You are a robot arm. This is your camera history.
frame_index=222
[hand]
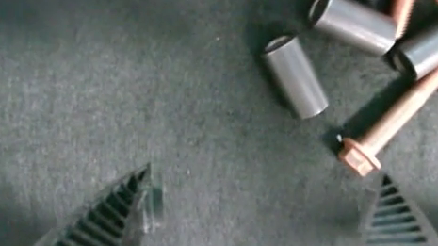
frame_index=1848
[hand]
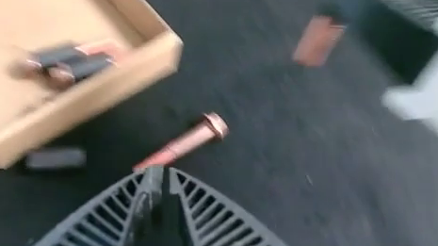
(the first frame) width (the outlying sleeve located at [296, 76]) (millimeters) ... 16
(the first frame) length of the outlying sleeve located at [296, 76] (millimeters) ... 36
